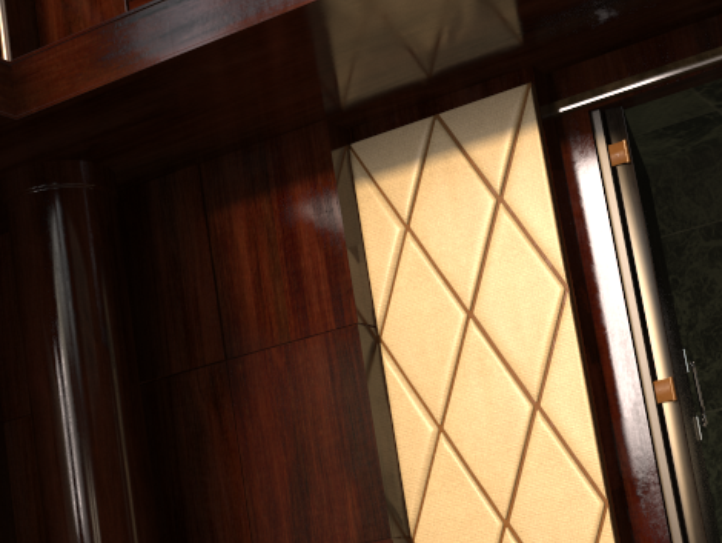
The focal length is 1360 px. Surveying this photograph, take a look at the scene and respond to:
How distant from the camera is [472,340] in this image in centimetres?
376

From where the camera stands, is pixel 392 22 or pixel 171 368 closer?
pixel 392 22

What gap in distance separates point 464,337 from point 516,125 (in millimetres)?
605

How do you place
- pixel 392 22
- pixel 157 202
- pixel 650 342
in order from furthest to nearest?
pixel 157 202, pixel 650 342, pixel 392 22

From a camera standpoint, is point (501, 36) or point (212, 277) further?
point (212, 277)

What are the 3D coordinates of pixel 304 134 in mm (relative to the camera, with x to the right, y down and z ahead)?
(-159, -395, 4037)

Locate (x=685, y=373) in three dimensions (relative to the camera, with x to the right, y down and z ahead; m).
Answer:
(1.03, 0.32, 4.23)

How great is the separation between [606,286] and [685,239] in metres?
1.53

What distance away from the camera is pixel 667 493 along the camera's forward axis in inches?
140

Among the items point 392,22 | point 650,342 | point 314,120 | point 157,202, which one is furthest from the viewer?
point 157,202

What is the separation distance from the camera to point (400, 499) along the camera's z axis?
149 inches

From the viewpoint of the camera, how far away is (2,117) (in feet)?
12.1

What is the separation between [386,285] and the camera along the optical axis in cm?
393

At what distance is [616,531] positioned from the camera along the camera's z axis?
11.5 feet

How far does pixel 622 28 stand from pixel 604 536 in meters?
1.35

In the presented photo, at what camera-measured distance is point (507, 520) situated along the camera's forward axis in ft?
12.0

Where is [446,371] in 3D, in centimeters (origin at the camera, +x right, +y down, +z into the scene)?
(24, 28, 379)

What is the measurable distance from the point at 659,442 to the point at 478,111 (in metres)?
1.05

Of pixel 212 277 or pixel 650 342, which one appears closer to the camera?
pixel 650 342

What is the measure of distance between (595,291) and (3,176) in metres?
1.74

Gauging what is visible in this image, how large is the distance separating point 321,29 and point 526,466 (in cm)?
125

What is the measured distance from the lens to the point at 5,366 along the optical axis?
452 centimetres

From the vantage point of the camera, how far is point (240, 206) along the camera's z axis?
4.12m
